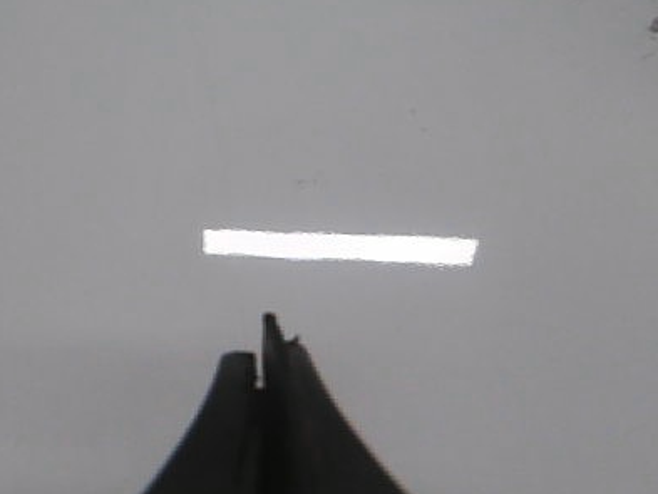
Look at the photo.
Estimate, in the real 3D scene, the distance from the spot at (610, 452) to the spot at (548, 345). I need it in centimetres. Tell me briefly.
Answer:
The estimated distance from the spot at (548, 345) to the spot at (610, 452) is 4.6 cm.
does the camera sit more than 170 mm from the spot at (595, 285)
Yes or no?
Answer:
yes
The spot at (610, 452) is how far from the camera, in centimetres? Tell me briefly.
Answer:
From the viewpoint of this photo, the spot at (610, 452) is 34.0 cm away.
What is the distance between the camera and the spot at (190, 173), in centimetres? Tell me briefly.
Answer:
The spot at (190, 173) lies at roughly 33.5 cm from the camera.
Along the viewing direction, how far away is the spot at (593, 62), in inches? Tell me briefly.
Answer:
Relative to the camera, the spot at (593, 62) sits at a depth of 13.8 in.
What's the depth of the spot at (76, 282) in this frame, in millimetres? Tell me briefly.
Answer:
The depth of the spot at (76, 282) is 330 mm.
